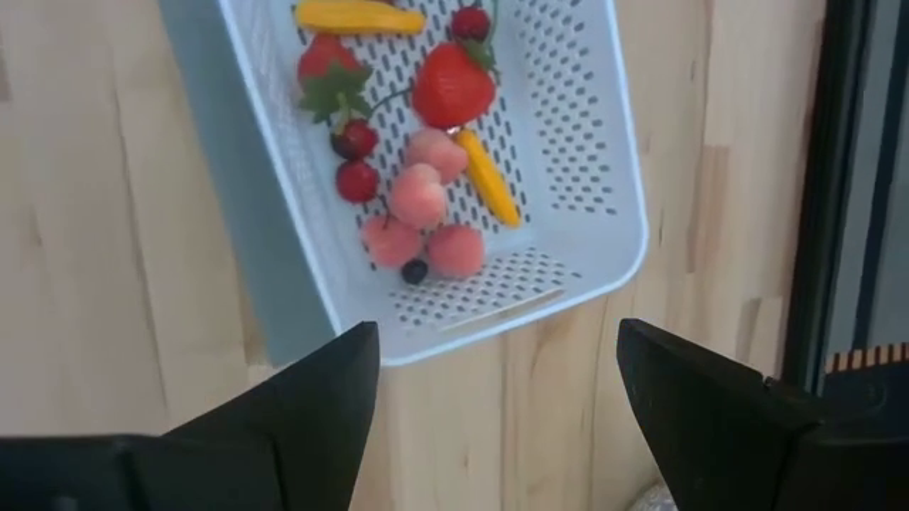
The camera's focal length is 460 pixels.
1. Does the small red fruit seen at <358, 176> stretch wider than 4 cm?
No
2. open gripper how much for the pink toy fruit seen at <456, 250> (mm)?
About 31 mm
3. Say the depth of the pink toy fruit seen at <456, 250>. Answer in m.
About 0.251 m
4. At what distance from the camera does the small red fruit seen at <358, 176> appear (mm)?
About 243 mm
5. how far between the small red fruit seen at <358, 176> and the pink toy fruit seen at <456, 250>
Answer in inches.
About 2.6 in
